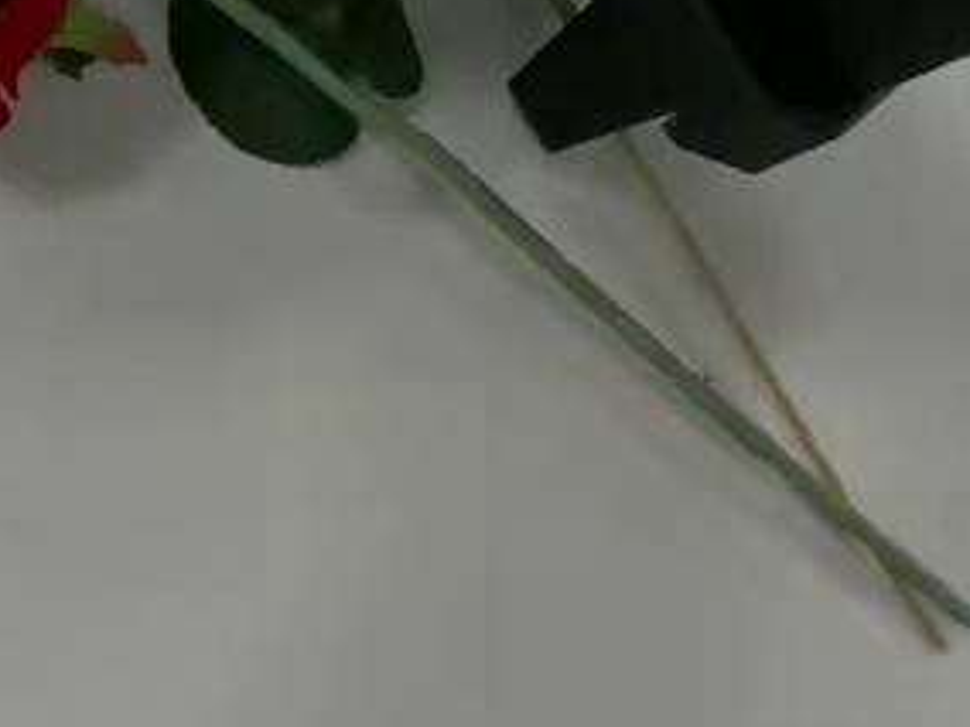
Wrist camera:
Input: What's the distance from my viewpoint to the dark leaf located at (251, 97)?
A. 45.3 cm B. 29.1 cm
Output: B
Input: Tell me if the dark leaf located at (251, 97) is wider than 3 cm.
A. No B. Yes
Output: A
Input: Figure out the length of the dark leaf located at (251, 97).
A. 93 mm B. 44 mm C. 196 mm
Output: B
